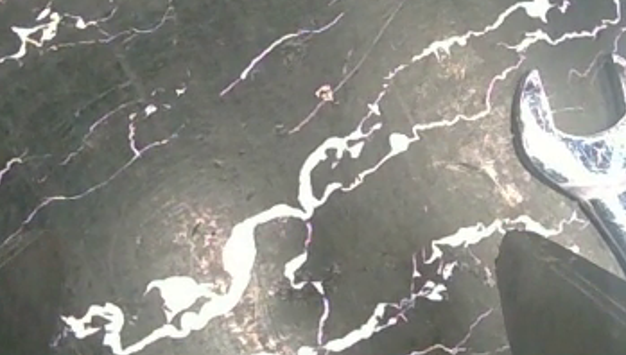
- Range to point x=253, y=18? Roughly is fine.
- 29 centimetres
- What's the 3D distance the mat at x=244, y=67 to point x=63, y=122? Roughly is fine.
- 7 centimetres
- More than 40 centimetres between the camera and point x=359, y=92? (yes/no)
- no
- Which of point x=63, y=122 and point x=587, y=268 is the camera farther from?
- point x=63, y=122
- How far back from the lens is the mat at x=244, y=67? Roughly is fine.
- 29 centimetres
- In this photo, does point x=461, y=327 lie less than 50 centimetres from the point the shot was taken from? (yes/no)
- yes
- What's the distance to point x=404, y=90 from the camera position? Roughly is fine.
- 28 centimetres
